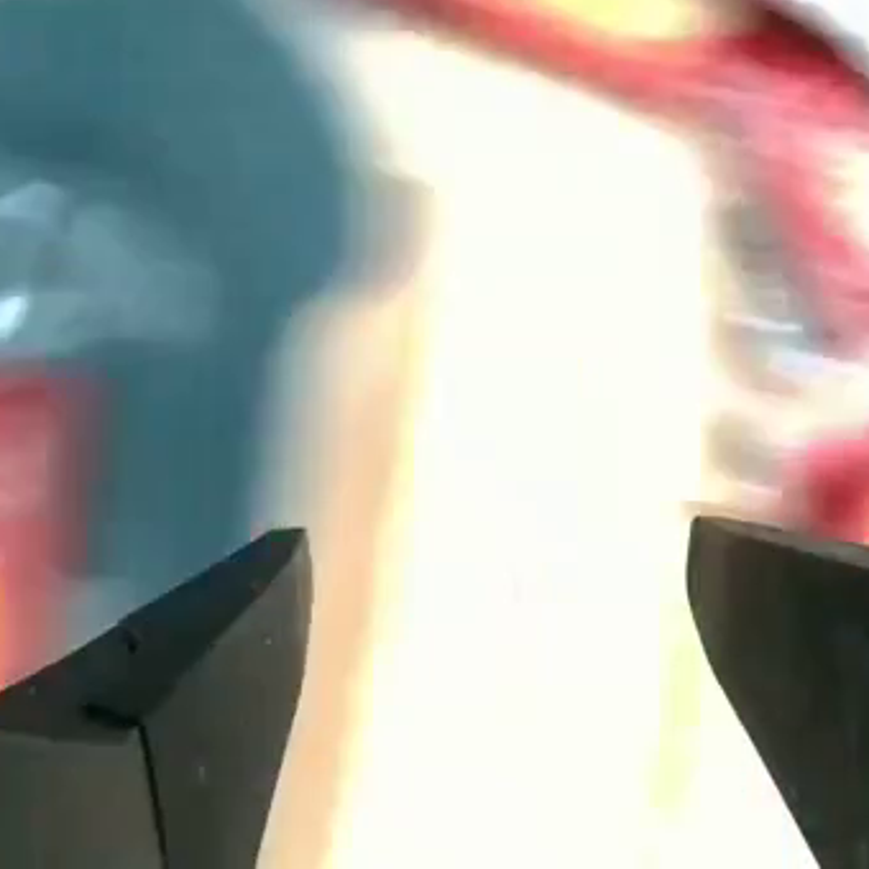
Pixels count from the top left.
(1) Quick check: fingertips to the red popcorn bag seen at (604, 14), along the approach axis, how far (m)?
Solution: About 0.217 meters.
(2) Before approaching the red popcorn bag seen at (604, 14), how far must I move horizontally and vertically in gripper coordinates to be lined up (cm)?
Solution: Move 5.2 centimeters right and 8.9 centimeters up.
